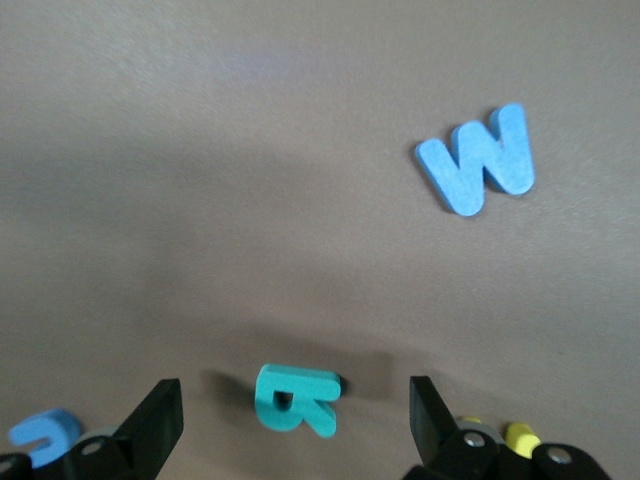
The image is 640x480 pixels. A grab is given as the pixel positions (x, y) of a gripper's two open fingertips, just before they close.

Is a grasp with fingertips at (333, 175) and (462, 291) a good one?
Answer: No

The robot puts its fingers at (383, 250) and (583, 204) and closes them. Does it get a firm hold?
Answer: No

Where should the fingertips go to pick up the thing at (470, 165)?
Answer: [[450, 97], [501, 229]]

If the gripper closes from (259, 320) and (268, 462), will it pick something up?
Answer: Yes

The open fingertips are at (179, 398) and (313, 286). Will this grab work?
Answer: No

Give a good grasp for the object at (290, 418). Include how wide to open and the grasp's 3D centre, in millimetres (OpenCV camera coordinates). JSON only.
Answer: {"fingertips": [[294, 446], [299, 341]], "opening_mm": 48, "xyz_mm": [-11, 64, 161]}

